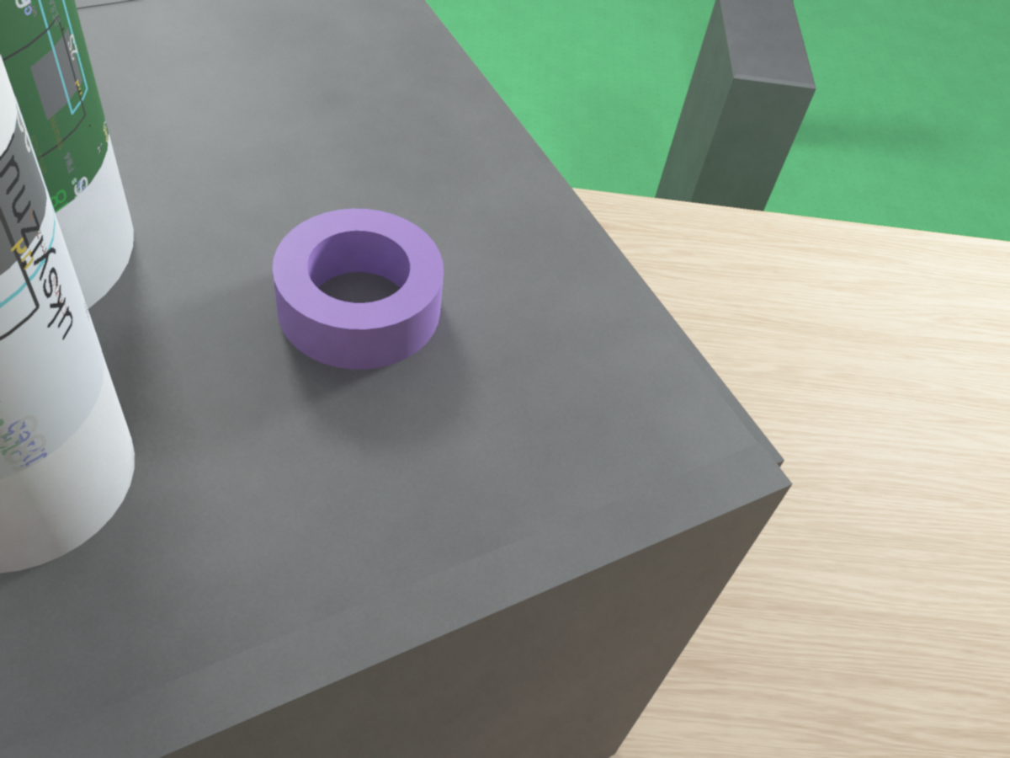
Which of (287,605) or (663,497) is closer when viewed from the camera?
(287,605)

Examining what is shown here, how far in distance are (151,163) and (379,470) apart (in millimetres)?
155

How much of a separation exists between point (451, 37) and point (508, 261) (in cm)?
13.9

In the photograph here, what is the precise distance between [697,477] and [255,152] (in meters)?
0.201

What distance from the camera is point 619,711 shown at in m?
0.415

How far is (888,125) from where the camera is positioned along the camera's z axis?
2301 mm

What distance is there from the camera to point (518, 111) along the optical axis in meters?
2.166

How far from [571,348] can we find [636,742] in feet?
0.919

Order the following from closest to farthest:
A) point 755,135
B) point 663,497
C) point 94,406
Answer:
point 94,406, point 663,497, point 755,135

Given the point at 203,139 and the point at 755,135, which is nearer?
the point at 203,139

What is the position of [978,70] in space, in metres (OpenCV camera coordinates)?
(1.259, -0.820, 2.510)

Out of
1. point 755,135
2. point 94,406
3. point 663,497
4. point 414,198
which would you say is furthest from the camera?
point 755,135

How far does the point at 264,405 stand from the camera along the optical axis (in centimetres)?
28.2

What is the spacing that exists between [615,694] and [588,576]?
148 mm

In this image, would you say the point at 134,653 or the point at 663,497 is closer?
the point at 134,653

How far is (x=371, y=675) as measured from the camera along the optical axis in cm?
24.1

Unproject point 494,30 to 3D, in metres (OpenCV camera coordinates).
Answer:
(-0.026, -0.871, 2.363)

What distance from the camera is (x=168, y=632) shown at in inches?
9.30

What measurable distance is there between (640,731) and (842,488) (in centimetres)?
22.0

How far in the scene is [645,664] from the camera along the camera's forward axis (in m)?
0.372

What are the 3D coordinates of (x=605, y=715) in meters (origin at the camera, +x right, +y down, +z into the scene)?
(0.044, 0.146, 0.409)

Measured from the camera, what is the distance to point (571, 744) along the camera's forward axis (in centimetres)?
42.3

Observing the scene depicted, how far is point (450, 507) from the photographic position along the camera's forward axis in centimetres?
26.8
